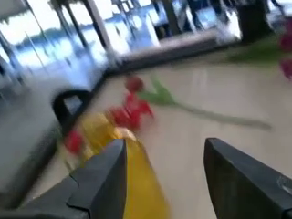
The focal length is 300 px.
What forward distance along the approach axis separates the fingertips from the yellow vase near <134, 185>?
[A] 5.3 inches
[B] 2.8 inches
A
Determine if the yellow vase near <134, 185> is positioned left of the end effector.
[A] No
[B] Yes
B
